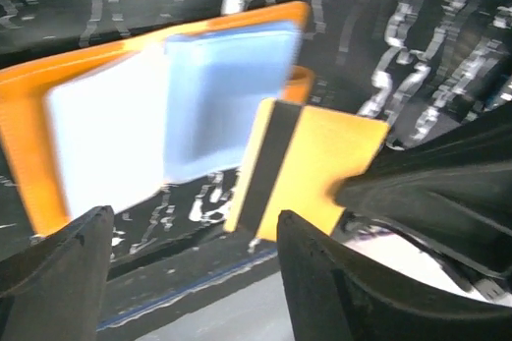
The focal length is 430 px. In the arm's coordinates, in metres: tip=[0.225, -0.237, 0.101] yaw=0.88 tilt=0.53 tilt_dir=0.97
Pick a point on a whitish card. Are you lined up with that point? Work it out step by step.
Whitish card: at (105, 135)
Spot straight below the gripper: (116, 107)
Gap right in the picture ≈ -0.009 m
Gap up in the picture ≈ -0.011 m
Picture right, in the arm's axes = (cos(yaw), sin(yaw)) = (cos(0.88), sin(0.88)) = (0.637, 0.771)
Picture up, in the arm's axes = (-sin(yaw), cos(yaw)) = (-0.771, 0.637)
Move = gap right × picture right + gap up × picture up = -0.009 × (0.637, 0.771) + (-0.011) × (-0.771, 0.637) = (0.003, -0.014) m
Goal = tip + move = (0.225, -0.237) + (0.003, -0.014) = (0.228, -0.251) m
Length of the move = √(0.003² + (-0.014)²) = 0.014 m
Lined up (within 0.02 m)? 0.014 < 0.02, so yes
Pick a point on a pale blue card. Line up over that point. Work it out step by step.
Pale blue card: at (227, 91)
Spot straight below the gripper: (116, 107)
Gap right in the picture ≈ 0.058 m
Gap up in the picture ≈ -0.013 m (measured parallel to the ground, though from here the point appears above the landing spot)
Picture right, in the arm's axes = (cos(yaw), sin(yaw)) = (cos(0.88), sin(0.88)) = (0.637, 0.771)
Picture up, in the arm's axes = (-sin(yaw), cos(yaw)) = (-0.771, 0.637)
Move = gap right × picture right + gap up × picture up = 0.058 × (0.637, 0.771) + (-0.013) × (-0.771, 0.637) = (0.047, 0.036) m
Goal = tip + move = (0.225, -0.237) + (0.047, 0.036) = (0.272, -0.201) m
Length of the move = √(0.047² + 0.036²) = 0.059 m
Lined up before the move (within 0.02 m)? 0.059 ≥ 0.02, so no
